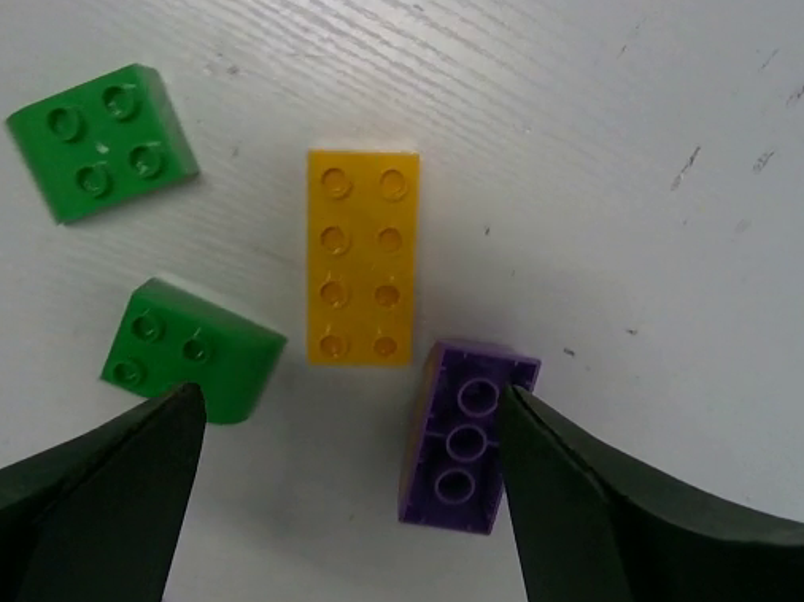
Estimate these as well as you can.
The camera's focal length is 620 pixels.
Q: gap between jaw tips and the small green four-stud plastic brick at pixel [175, 337]? Give it in inches. Just the number.
A: 2.7
Q: Distance of the yellow-orange lego at pixel [363, 192] from the gripper fingertips? Give it in inches. Just the number.
A: 2.4
Q: The green lego at pixel [100, 145] within 6.9 in of the fingers' ends? Write 1 for yes and 0 for no.
A: 1
Q: how far ahead along the gripper direction is the purple lego at pixel [450, 478]
Give it in inches. Just the number.
A: 0.4
Q: Could you tell me how far to the left or right the purple lego at pixel [450, 478] is from the fingers? Give it in inches. Just the number. Use signs: + is right.
A: +1.2
